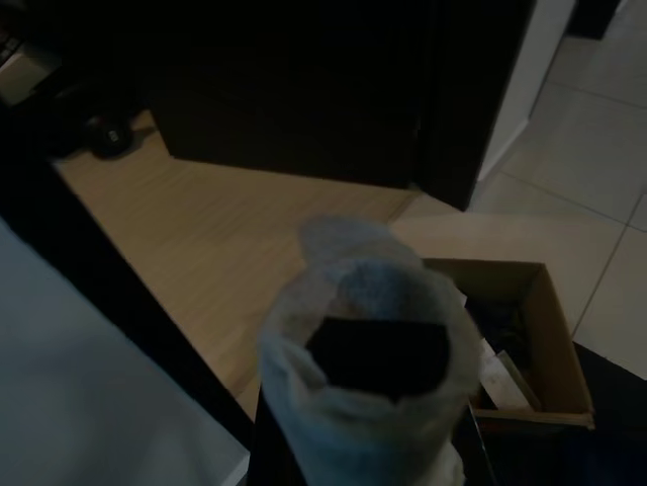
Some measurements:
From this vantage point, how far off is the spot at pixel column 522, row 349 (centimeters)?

72.1 cm.

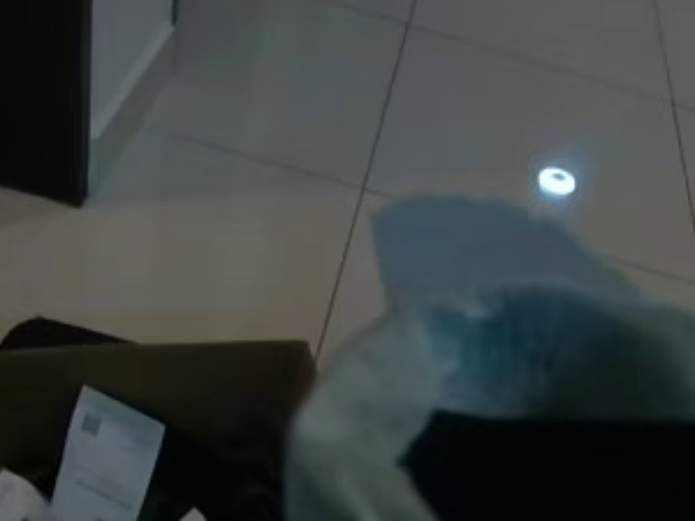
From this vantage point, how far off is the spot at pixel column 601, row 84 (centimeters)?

158.9 cm.

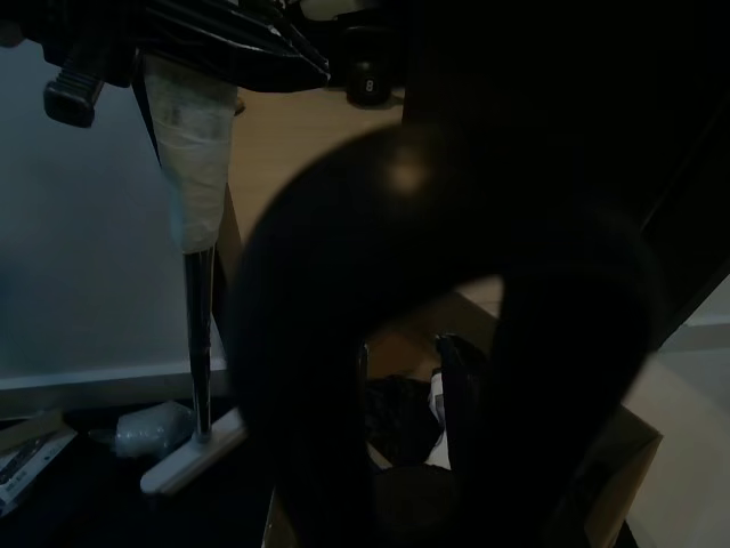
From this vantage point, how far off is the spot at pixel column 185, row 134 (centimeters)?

25.1 cm.

